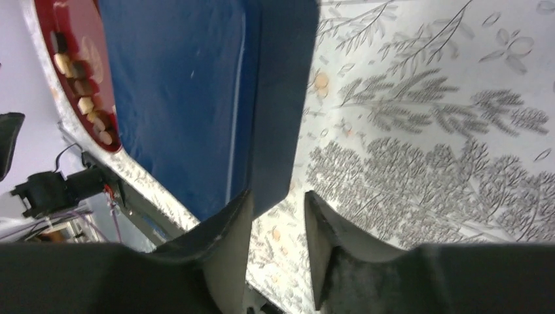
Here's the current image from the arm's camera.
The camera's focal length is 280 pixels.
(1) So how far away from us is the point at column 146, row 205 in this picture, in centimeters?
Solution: approx. 54 centimeters
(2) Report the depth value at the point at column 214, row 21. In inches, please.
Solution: approx. 6 inches
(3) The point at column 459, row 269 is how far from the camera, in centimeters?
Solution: approx. 3 centimeters
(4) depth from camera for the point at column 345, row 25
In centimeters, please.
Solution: approx. 17 centimeters
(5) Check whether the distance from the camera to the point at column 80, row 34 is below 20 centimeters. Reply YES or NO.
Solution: NO
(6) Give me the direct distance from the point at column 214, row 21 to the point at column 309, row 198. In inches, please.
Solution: approx. 4 inches
